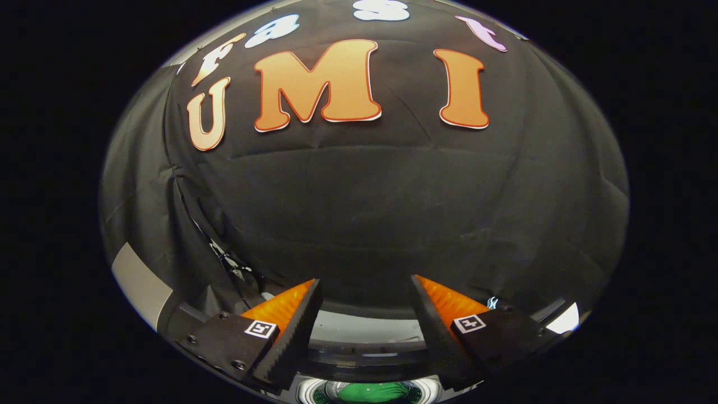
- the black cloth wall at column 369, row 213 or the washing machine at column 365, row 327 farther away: washing machine
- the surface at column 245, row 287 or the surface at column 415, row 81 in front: surface at column 415, row 81
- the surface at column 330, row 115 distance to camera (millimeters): 422
